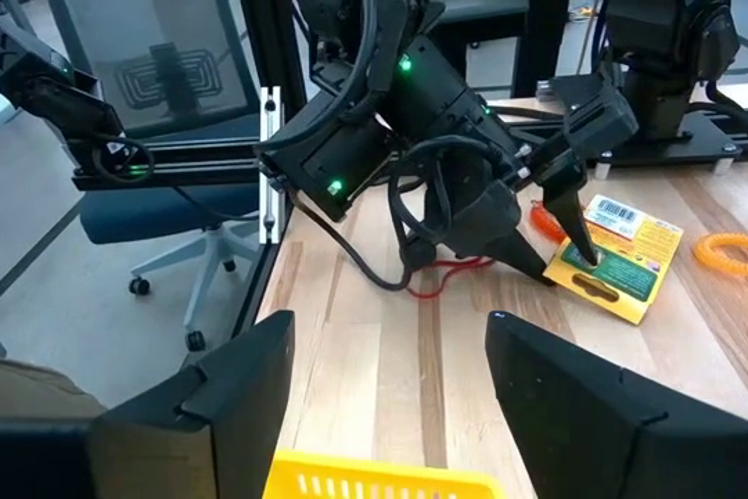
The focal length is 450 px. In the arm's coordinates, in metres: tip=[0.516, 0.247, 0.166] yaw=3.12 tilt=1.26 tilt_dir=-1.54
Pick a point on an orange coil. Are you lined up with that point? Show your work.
Orange coil: pixel (712, 258)
Where the gripper would land if it went straight down: below the image
Error right in the image ≈ 0.242 m
Error up in the image ≈ 0.186 m
Image right, in the arm's axes = (cos(yaw), sin(yaw)) = (cos(3.12), sin(3.12)) = (-1.000, 0.022)
Image up, in the arm's axes = (-sin(yaw), cos(yaw)) = (-0.022, -1.000)
Move = error right × image right + error up × image up = 0.242 × (-1.000, 0.022) + 0.186 × (-0.022, -1.000) = (-0.246, -0.181) m
New position = tip + move = (0.516, 0.247) + (-0.246, -0.181) = (0.270, 0.066) m
Distance to move = √((-0.246)² + (-0.181)²) = 0.305 m
Lined up (within 0.02 m)? 0.305 ≥ 0.02, so no
